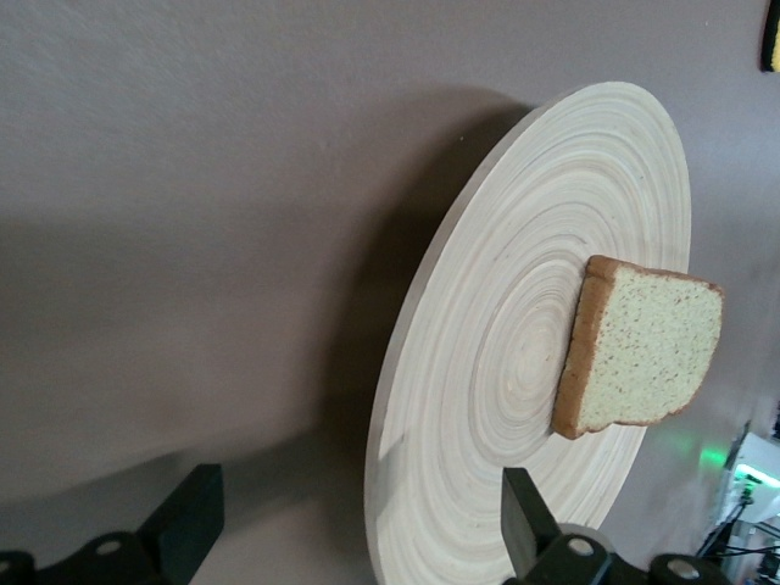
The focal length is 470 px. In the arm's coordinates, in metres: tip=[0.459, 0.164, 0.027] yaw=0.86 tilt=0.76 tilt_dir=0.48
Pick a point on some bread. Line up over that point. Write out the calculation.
Bread: at (645, 347)
Going straight down, the gripper lands at: (364, 476)
Gap right in the picture ≈ 0.231 m
Gap up in the picture ≈ -0.026 m (measured in the arm's xy plane; from this camera angle, the point appears above the landing spot)
Picture right, in the arm's axes = (cos(yaw), sin(yaw)) = (cos(0.86), sin(0.86)) = (0.652, 0.758)
Picture up, in the arm's axes = (-sin(yaw), cos(yaw)) = (-0.758, 0.652)
Move = gap right × picture right + gap up × picture up = 0.231 × (0.652, 0.758) + (-0.026) × (-0.758, 0.652) = (0.170, 0.158) m
New position = tip + move = (0.459, 0.164) + (0.170, 0.158) = (0.629, 0.322) m
Length of the move = √(0.170² + 0.158²) = 0.232 m
Lined up before moving (within 0.02 m)? 0.232 ≥ 0.02, so no
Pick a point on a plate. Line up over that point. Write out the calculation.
Plate: at (488, 366)
Going straight down, the gripper lands at: (364, 476)
Gap right in the picture ≈ 0.099 m
Gap up in the picture ≈ -0.002 m
Picture right, in the arm's axes = (cos(yaw), sin(yaw)) = (cos(0.86), sin(0.86)) = (0.652, 0.758)
Picture up, in the arm's axes = (-sin(yaw), cos(yaw)) = (-0.758, 0.652)
Move = gap right × picture right + gap up × picture up = 0.099 × (0.652, 0.758) + (-0.002) × (-0.758, 0.652) = (0.066, 0.074) m
New position = tip + move = (0.459, 0.164) + (0.066, 0.074) = (0.525, 0.238) m
Length of the move = √(0.066² + 0.074²) = 0.099 m
Lined up before moving (within 0.02 m)? 0.099 ≥ 0.02, so no
